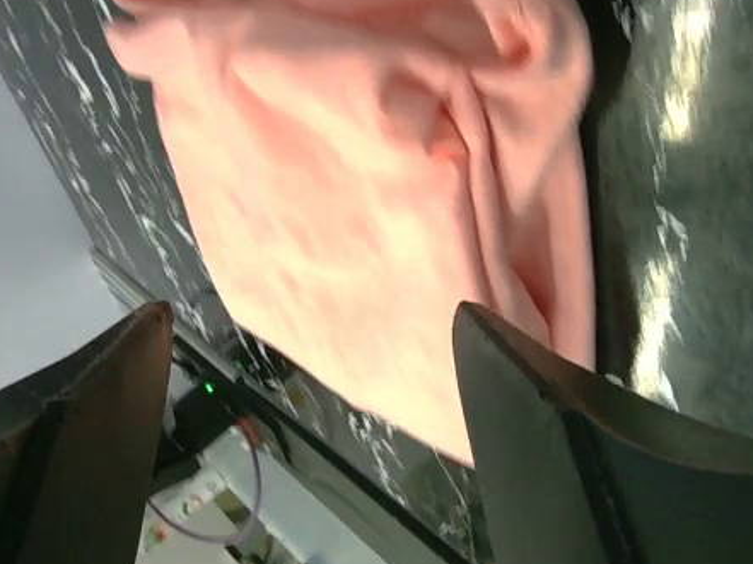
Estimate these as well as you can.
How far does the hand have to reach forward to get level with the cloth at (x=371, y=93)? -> Something like 6.2 cm.
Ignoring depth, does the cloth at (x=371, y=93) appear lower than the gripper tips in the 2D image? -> No.
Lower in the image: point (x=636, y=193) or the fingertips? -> The fingertips are lower in the image.
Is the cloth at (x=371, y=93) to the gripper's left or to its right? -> Going by the photo, right.
